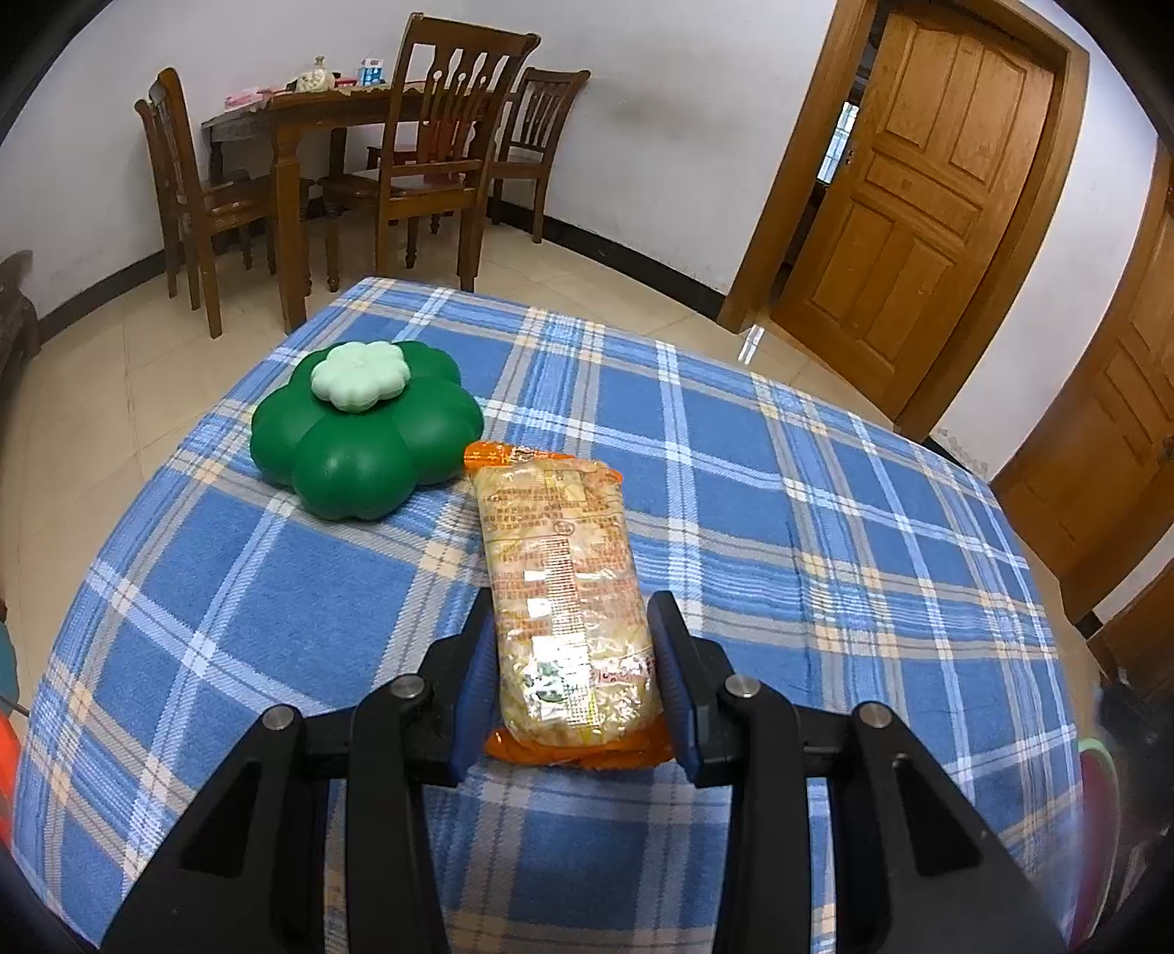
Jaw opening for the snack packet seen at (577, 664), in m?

0.037 m.

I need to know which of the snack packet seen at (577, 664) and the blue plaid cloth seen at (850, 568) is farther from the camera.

The blue plaid cloth.

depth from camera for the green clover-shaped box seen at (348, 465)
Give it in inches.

5.3 in.

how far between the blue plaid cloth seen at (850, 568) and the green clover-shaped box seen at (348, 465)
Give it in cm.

21.6 cm.

